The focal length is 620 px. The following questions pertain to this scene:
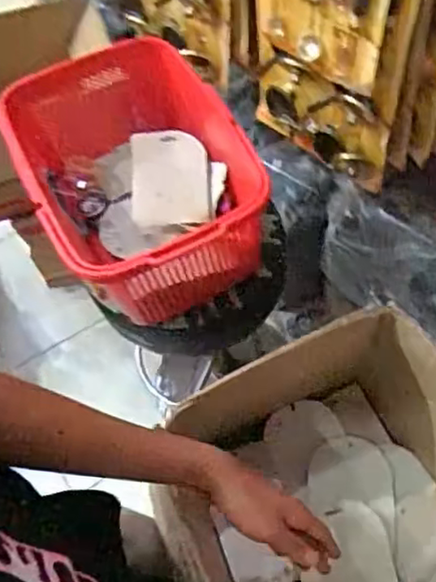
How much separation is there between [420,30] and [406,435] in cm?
58.8

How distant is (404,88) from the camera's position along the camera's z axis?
38.67 inches

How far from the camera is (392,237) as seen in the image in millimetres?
1184

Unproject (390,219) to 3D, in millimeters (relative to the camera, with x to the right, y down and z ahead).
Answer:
(338, -136, 1170)

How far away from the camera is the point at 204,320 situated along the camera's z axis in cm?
107.5

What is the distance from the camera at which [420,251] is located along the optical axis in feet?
3.749

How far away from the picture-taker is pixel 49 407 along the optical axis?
534 millimetres

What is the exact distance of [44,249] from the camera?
5.586ft

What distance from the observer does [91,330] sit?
1.922m

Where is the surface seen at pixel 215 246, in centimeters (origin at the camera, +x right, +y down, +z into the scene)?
(0.3, -6.3, 93.7)

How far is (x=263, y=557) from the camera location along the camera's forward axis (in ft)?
2.671

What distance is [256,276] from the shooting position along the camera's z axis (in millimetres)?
1060

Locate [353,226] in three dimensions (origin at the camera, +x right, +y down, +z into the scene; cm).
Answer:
(28.2, -13.0, 125.0)
